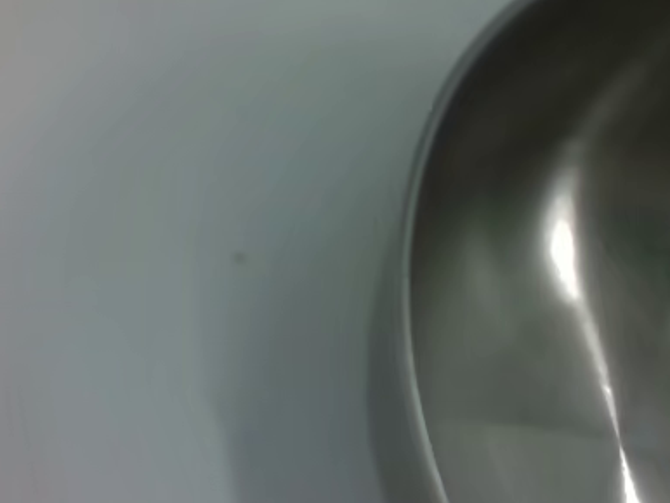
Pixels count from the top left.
distance the surface at x=438, y=21 to the surface at x=302, y=280: 10.5 centimetres.
measured depth of the surface at x=302, y=280: 28.9 centimetres.
depth to the surface at x=438, y=21: 34.0 centimetres.
line length the surface at x=537, y=276 to the surface at x=80, y=0: 15.1 centimetres.
3D dist the surface at x=160, y=238 to the surface at x=566, y=84: 11.6 centimetres.
distance from camera to the surface at x=243, y=318: 27.9 centimetres.
the surface at x=537, y=276 distance from lens: 30.6 centimetres.
the surface at x=160, y=238 camera distance: 27.9 centimetres.
